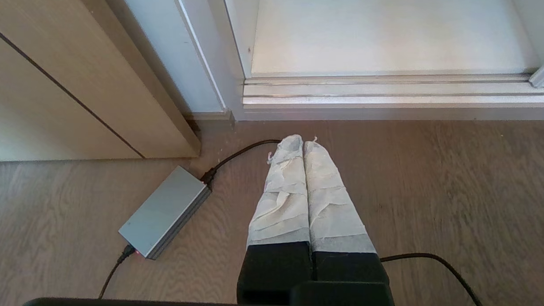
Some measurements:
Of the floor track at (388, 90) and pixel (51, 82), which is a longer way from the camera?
The more distant is the floor track at (388, 90).
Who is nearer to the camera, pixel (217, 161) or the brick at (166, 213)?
The brick at (166, 213), I think.
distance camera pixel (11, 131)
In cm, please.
About 66.1 centimetres from the camera.
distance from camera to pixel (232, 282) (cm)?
Somewhere near 64.7 centimetres.
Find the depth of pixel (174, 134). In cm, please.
Around 65.9 centimetres.
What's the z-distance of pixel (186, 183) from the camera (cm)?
Approximately 70.8 centimetres.
